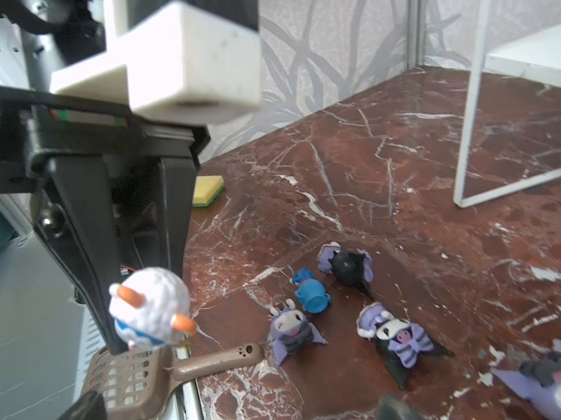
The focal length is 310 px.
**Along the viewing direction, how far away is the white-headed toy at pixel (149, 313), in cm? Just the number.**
10.3

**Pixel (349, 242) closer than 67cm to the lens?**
yes

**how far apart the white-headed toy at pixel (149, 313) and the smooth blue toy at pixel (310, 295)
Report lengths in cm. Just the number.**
23.5

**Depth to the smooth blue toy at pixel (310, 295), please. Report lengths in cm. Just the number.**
32.0

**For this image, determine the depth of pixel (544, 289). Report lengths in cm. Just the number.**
31.1

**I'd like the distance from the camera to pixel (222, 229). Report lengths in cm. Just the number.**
48.7

